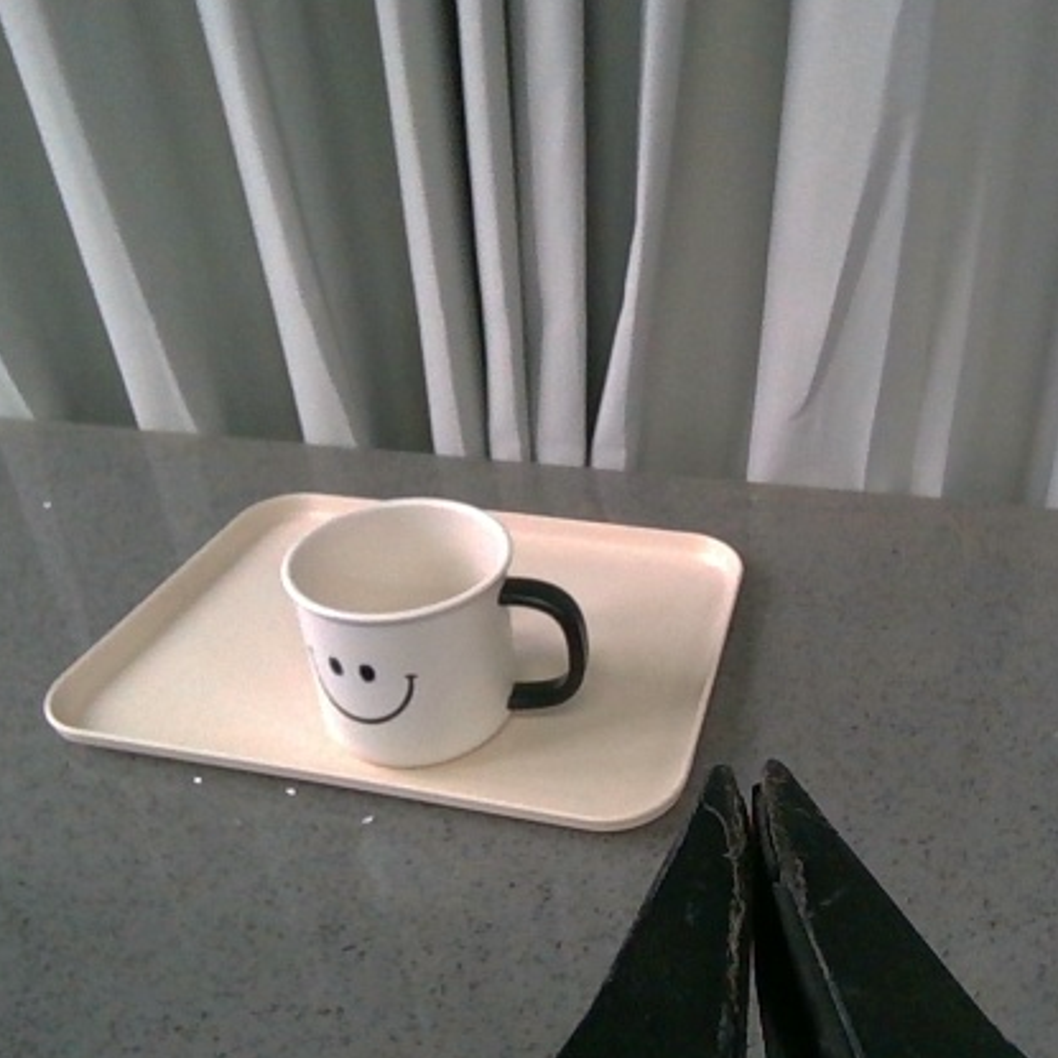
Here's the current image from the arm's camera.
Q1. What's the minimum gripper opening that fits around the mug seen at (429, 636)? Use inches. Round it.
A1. 4 inches

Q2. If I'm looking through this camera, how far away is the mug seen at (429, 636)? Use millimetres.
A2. 398 millimetres

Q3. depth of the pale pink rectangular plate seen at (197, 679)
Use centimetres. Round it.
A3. 50 centimetres

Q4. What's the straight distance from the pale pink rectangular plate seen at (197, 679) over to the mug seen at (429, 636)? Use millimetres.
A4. 173 millimetres

